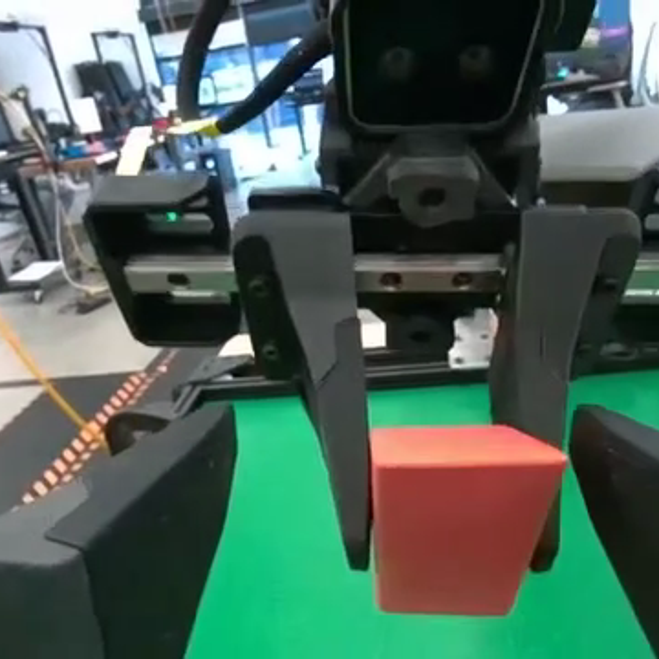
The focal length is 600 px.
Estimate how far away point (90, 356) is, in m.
3.086
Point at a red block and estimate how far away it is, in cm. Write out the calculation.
Pixel: (467, 517)
Opposite edges: (374, 519), (546, 519)
Apparent span = 546 - 374 = 172 px
Actual span ≈ 3.0 cm
Depth = focal length × actual span / apparent span = 600 × 3.0 / 172 = 10.5 cm
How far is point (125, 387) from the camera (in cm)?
267.1
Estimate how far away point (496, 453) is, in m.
0.100
